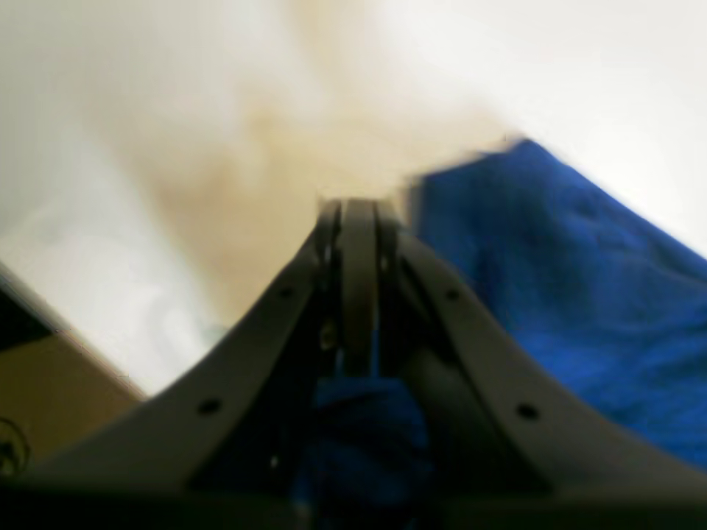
Which object has the greater depth, the spot at (177, 358) or the spot at (281, 29)? Reply in plain English. The spot at (177, 358) is farther.
How far is the spot at (397, 160) away from the spot at (163, 160), in m? Reply in plain English. Straight line: 0.132 m.
Is the camera more than 0.37 m away from the spot at (397, 160)? no
farther from camera: the spot at (16, 116) than the spot at (190, 35)? yes
Give the depth of the spot at (408, 181) relative to the camera. Measure in m. Reply in plain English. 0.182 m, roughly.
i need the depth for the spot at (163, 160)
Measure in m. Reply in plain English. Depth: 0.226 m.
What's the as-the-crow-flies distance from the spot at (177, 358) to the spot at (16, 116), in m? Reply in plain English. 0.183 m or so.
Give me the direct distance from the spot at (190, 35) to the spot at (281, 29). Measure in m. Reply in plain English. About 0.052 m apart.
